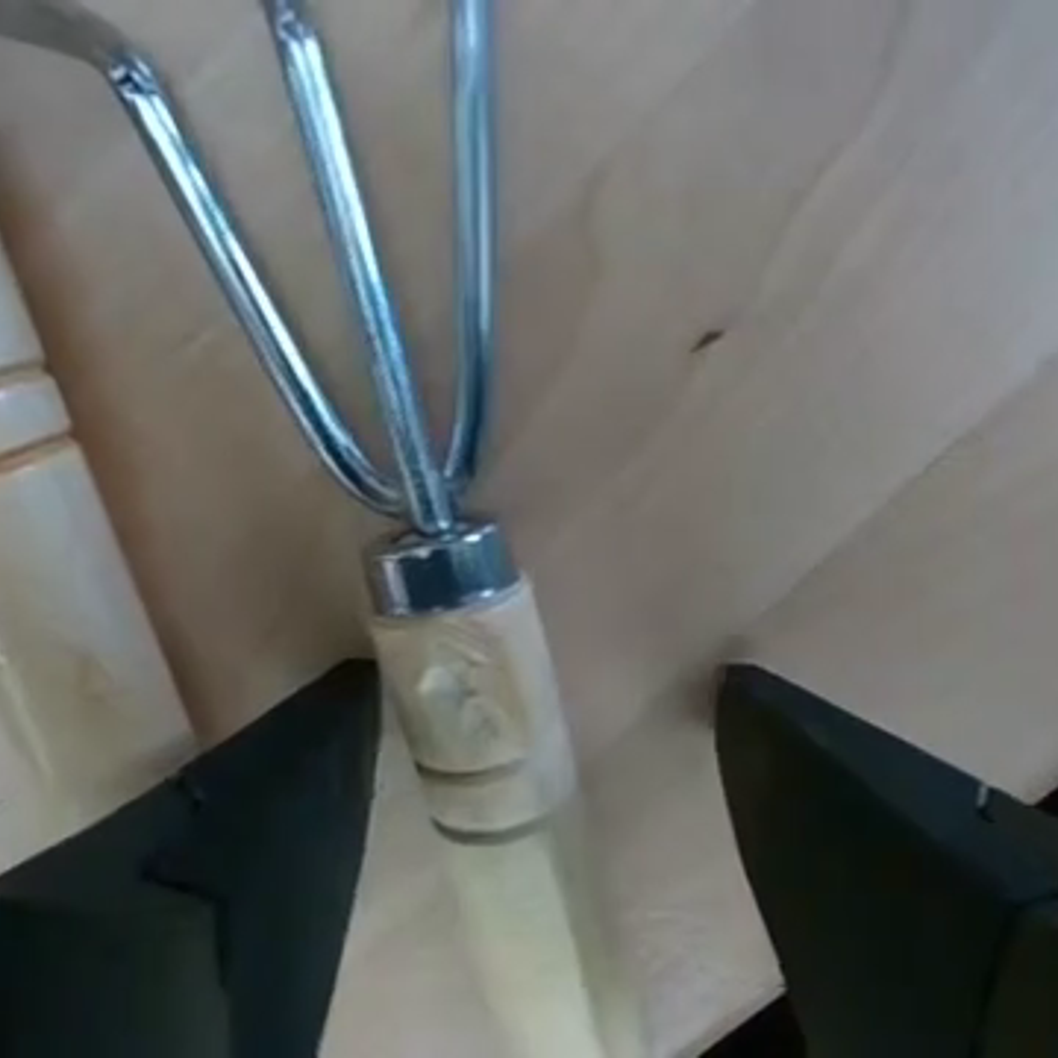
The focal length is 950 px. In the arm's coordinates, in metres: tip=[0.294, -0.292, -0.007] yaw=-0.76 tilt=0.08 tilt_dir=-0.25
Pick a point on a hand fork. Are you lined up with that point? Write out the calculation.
Hand fork: pixel (462, 692)
Going straight down, the gripper lands at: (543, 704)
Error right in the picture ≈ -0.010 m
Error up in the picture ≈ 0.009 m
Picture right, in the arm's axes = (cos(yaw), sin(yaw)) = (cos(-0.76), sin(-0.76)) = (0.725, -0.689)
Picture up, in the arm's axes = (-sin(yaw), cos(yaw)) = (0.689, 0.725)
Move = error right × picture right + error up × picture up = -0.010 × (0.725, -0.689) + 0.009 × (0.689, 0.725) = (-0.001, 0.013) m
Target = tip + move = (0.294, -0.292) + (-0.001, 0.013) = (0.293, -0.279) m
Distance to move = √((-0.001)² + 0.013²) = 0.013 m
Lined up (within 0.02 m)? 0.013 < 0.02, so yes
